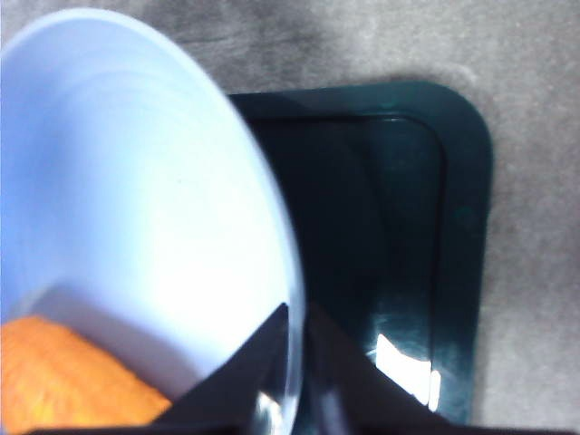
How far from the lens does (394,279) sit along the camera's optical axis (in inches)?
5.34

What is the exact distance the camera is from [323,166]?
146 mm

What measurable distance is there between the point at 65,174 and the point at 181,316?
3.10 inches

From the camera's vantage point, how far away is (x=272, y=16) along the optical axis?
156mm

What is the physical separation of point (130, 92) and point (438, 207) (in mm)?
113

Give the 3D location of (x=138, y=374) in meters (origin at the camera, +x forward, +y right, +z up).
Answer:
(0.148, -0.057, -0.057)

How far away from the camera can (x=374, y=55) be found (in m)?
0.138

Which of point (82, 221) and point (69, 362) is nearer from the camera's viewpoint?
point (69, 362)

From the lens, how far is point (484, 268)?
0.414ft

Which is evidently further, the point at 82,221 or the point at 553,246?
the point at 82,221

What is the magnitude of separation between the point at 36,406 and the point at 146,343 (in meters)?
0.038

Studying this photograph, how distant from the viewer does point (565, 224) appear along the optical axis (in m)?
0.116

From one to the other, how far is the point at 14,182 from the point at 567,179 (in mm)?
207

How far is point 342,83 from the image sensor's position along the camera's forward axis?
0.144 metres

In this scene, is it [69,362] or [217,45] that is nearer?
[69,362]

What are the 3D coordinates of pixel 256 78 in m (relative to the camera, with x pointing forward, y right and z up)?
(0.160, -0.016, 0.054)

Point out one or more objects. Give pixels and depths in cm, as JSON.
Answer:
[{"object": "corn", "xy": [63, 375], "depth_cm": 13.8}, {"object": "plate", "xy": [137, 181], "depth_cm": 15.6}]

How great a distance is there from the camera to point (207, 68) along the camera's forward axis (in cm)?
17.1
